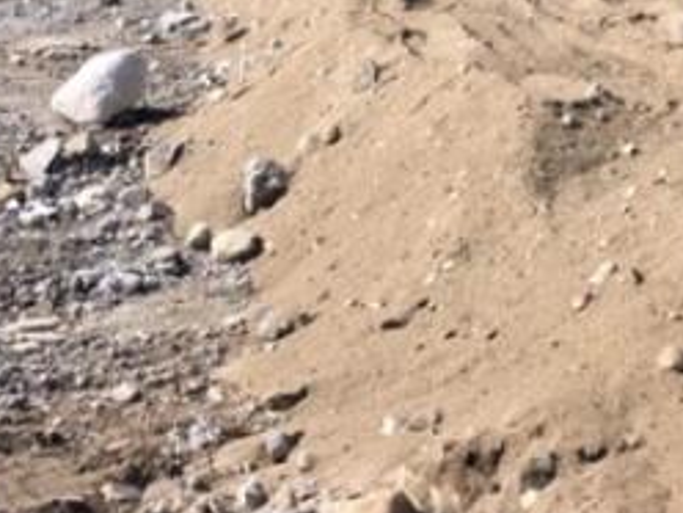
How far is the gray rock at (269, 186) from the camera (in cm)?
1087.5
